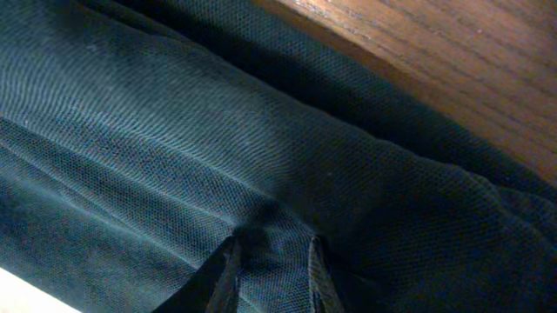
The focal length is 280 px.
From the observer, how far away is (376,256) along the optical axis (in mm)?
86

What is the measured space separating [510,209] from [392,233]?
35 millimetres

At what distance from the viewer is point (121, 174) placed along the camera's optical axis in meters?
0.096

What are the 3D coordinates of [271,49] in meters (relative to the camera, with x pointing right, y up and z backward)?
(-0.001, 0.032, -0.087)

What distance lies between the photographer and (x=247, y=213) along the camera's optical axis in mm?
92

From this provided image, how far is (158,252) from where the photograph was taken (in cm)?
11.7

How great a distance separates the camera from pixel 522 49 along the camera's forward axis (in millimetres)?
69

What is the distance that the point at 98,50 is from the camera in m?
0.078

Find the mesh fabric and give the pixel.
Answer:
(218,148)

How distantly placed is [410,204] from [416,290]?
2.8 cm

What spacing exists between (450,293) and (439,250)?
0.055ft

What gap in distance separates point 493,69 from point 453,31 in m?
0.014

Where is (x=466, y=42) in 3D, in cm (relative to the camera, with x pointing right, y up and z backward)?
(4.8, 2.9, -7.1)

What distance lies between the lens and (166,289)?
119mm

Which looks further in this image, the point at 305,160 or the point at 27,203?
the point at 27,203

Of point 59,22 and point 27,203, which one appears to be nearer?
point 59,22

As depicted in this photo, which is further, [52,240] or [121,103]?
[52,240]

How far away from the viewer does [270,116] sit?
0.078 meters
